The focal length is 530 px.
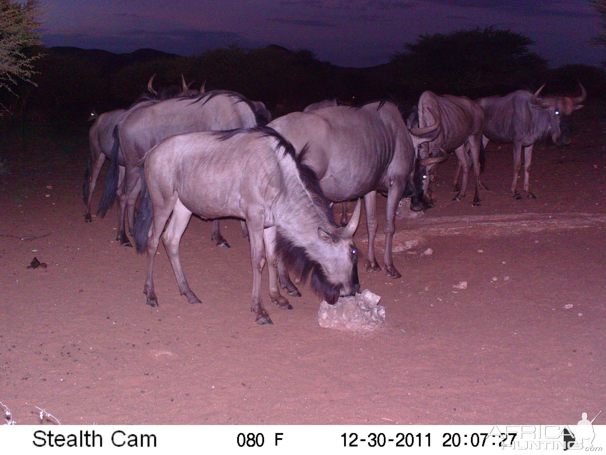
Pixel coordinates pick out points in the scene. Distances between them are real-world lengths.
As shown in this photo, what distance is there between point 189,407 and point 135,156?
13.6ft

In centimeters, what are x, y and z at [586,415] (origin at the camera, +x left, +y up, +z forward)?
(-175, -116, 325)

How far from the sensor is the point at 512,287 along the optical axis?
5.42 m

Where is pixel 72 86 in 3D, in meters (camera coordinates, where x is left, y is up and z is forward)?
(14.74, 8.99, 33.69)

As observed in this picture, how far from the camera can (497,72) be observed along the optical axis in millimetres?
21359

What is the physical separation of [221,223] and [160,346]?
406 centimetres

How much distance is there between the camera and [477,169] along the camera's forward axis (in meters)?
9.52

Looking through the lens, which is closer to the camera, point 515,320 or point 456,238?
point 515,320

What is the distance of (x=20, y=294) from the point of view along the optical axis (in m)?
5.02

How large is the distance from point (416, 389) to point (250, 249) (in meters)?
2.80

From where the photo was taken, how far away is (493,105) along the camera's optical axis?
34.7 ft

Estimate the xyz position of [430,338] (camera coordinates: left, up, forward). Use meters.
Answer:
(-1.06, -0.92, 4.37)

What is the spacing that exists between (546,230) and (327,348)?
4551 mm

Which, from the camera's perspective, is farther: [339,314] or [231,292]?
[231,292]

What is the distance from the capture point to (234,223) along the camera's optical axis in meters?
8.07

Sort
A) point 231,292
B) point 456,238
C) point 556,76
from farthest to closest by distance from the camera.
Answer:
point 556,76
point 456,238
point 231,292

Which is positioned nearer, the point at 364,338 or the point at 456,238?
the point at 364,338

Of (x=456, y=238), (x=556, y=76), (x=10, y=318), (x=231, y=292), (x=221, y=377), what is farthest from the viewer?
(x=556, y=76)

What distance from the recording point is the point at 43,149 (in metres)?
15.0

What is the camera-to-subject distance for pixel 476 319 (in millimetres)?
4766

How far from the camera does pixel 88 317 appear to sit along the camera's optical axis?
4617mm

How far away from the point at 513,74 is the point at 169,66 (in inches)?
978

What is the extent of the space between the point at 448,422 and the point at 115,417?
80.2 inches
